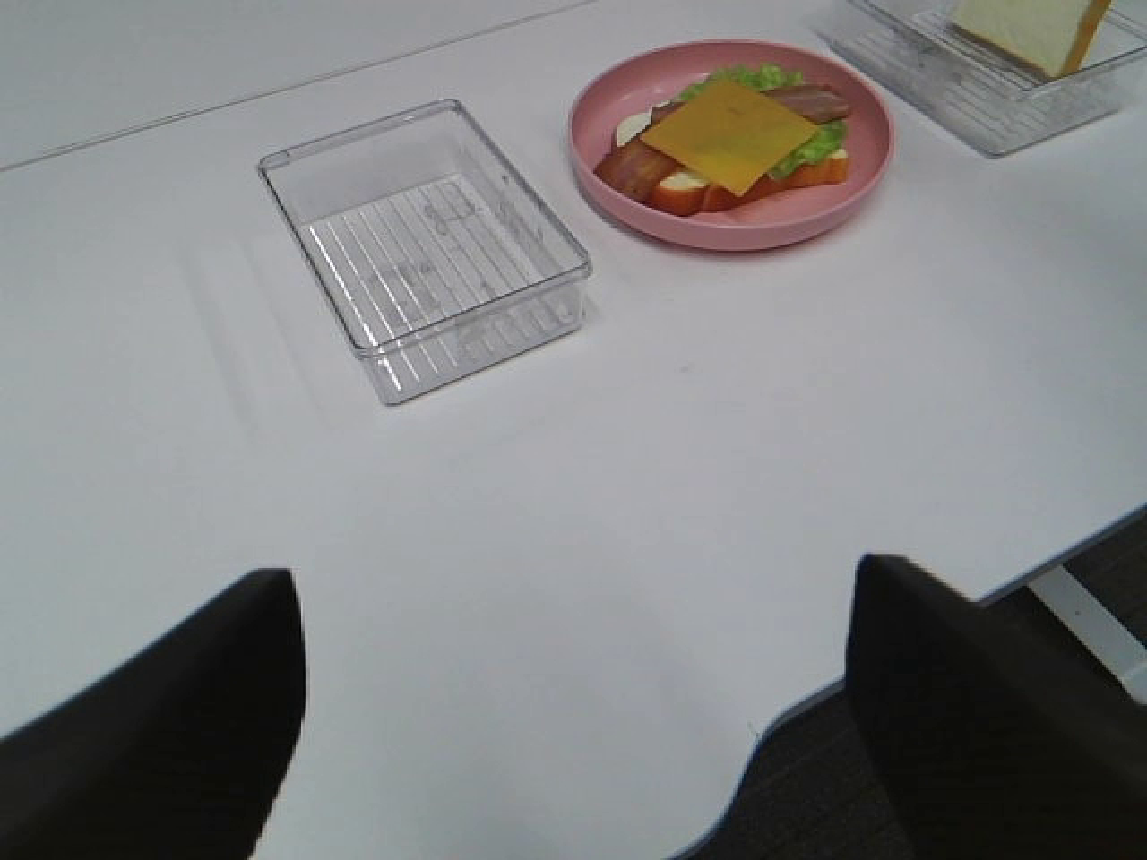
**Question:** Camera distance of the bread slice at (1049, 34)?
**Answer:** 0.627 metres

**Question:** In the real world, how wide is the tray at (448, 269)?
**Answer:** 0.138 metres

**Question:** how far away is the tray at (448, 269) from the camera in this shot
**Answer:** 0.539 metres

